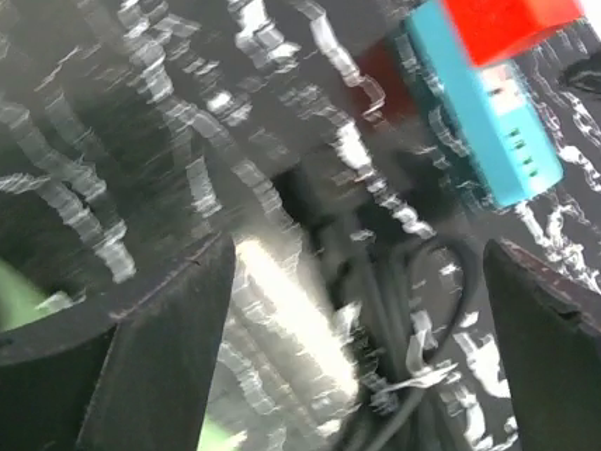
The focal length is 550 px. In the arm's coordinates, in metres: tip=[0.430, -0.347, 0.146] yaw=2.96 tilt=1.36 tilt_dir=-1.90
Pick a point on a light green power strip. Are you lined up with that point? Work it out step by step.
Light green power strip: pixel (17, 299)
Spot straight below the gripper: (195, 323)
Error right in the image: about -0.071 m
Error up in the image: about -0.006 m, ignoring height (the point only appears above the landing spot because of the viewpoint)
Image right, in the arm's axes = (cos(yaw), sin(yaw)) = (cos(2.96), sin(2.96)) = (-0.984, 0.181)
Image up, in the arm's axes = (-sin(yaw), cos(yaw)) = (-0.181, -0.984)
Move = error right * image right + error up * image up = -0.071 * (-0.984, 0.181) + (-0.006) * (-0.181, -0.984) = (0.071, -0.007) m
New position = tip + move = (0.430, -0.347) + (0.071, -0.007) = (0.501, -0.354) m
Length of the move = sqrt(0.071^2 + (-0.007)^2) = 0.071 m
Lined up (within 0.02 m)? 0.071 >= 0.02, so no
